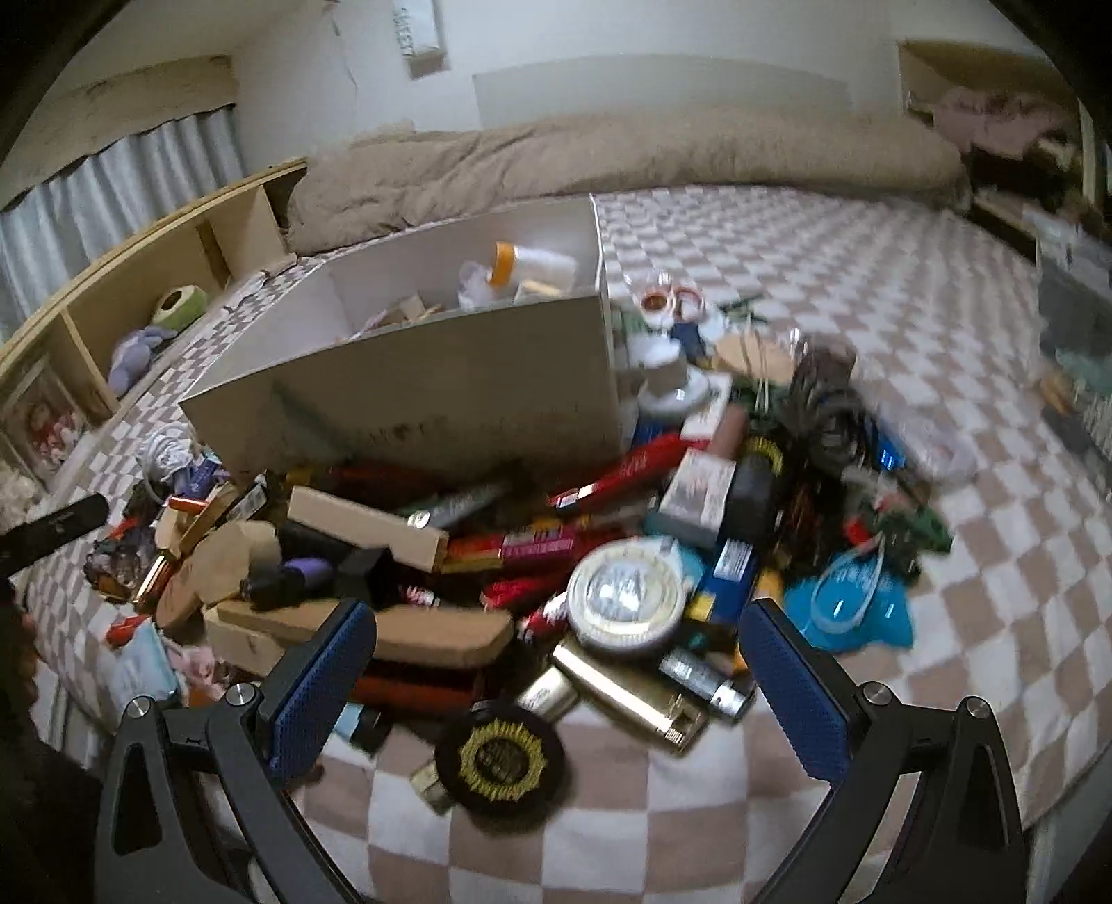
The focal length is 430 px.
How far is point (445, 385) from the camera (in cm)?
20.9
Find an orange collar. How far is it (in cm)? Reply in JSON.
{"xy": [503, 264], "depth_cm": 35.0}
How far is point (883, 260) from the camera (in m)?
0.445
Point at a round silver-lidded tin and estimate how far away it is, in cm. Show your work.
Position in the image: (626, 598)
Endpoints: (568, 601), (683, 592)
Size in pixels = sqrt((683 - 568)**2 + (601 - 592)**2) = 115 px
Actual size ~ 4.9 cm
Distance = focal length * actual size / size in pixels = 430 * 4.9 / 115 = 18.3 cm
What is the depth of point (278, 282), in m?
0.790
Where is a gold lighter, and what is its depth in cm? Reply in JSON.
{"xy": [632, 695], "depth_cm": 15.7}
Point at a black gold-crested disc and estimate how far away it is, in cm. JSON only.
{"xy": [500, 761], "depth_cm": 12.9}
